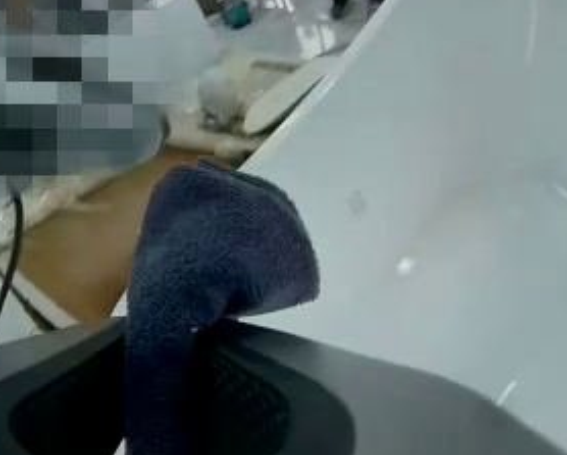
Question: closer to camera: the spot at pixel (x=166, y=415) or the spot at pixel (x=362, y=219)?
Answer: The spot at pixel (x=166, y=415).

Question: Taking depth into account, what's the distance between the spot at pixel (x=217, y=84) and the dark blue cloth at (x=204, y=260)? A rough figure will do.
Answer: Approx. 695 mm.

Question: Please report the distance between the lens and the dark blue cloth at (x=204, y=260). A rough figure will do.
Answer: Approx. 97 mm.

Question: I want to know how far the spot at pixel (x=362, y=219) is from the spot at pixel (x=166, y=415). A rough figure will do.
Answer: Approx. 630 mm.

